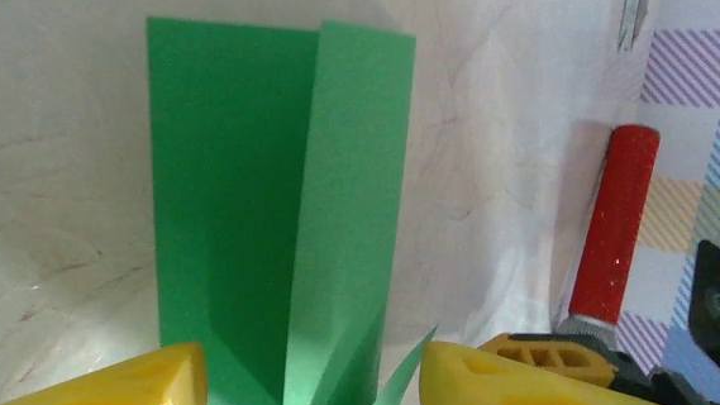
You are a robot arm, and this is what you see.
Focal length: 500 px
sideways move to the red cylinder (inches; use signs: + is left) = -11
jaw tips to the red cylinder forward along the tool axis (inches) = 12
